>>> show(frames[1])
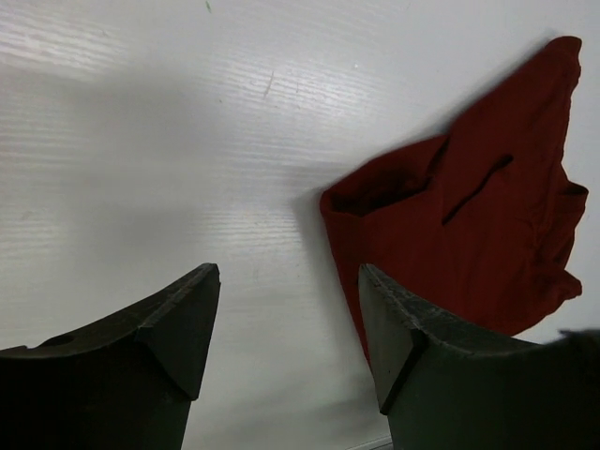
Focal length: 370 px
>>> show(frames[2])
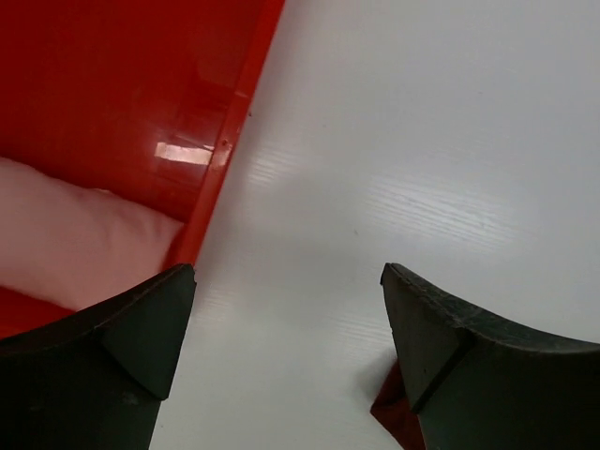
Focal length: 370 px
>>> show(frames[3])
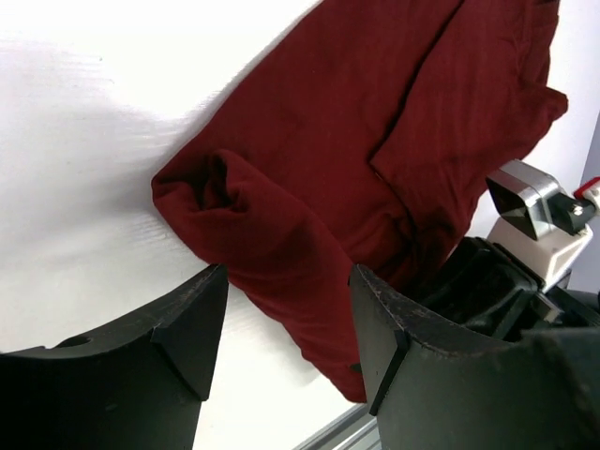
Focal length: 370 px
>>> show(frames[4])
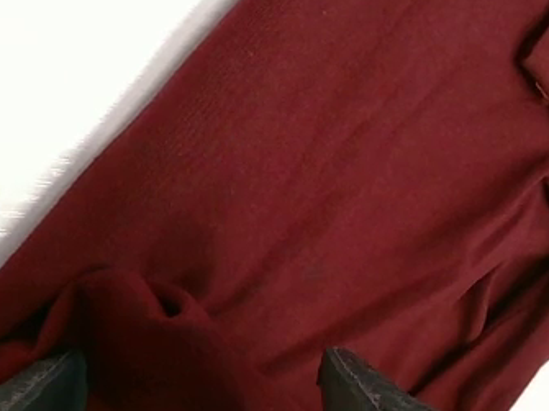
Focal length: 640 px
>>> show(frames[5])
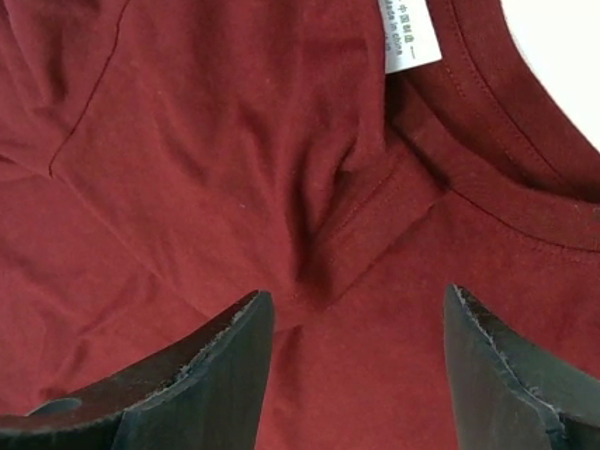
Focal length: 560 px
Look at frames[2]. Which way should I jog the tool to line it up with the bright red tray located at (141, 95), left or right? Left.
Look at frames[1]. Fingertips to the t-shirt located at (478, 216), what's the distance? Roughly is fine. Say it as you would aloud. Twenty-one centimetres.
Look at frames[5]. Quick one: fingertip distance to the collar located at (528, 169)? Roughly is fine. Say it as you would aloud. Nine centimetres.
